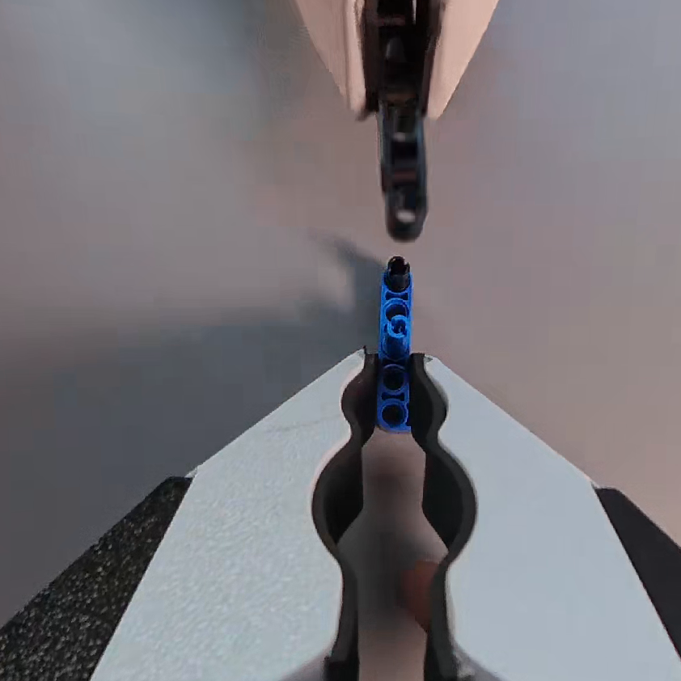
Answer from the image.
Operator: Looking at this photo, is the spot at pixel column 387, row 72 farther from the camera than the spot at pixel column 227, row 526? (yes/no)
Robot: Yes.
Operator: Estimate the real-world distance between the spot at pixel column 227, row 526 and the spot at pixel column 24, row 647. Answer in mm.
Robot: They're about 26 mm apart.
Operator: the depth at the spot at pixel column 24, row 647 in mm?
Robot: The depth is 71 mm.
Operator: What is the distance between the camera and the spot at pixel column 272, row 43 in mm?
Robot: Depth: 184 mm.
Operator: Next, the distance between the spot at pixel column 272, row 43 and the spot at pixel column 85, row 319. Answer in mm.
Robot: Around 86 mm.
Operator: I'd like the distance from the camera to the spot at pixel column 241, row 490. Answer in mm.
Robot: About 93 mm from the camera.
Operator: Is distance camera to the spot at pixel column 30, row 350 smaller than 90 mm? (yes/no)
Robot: No.
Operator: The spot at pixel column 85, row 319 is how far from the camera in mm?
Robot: 166 mm or so.
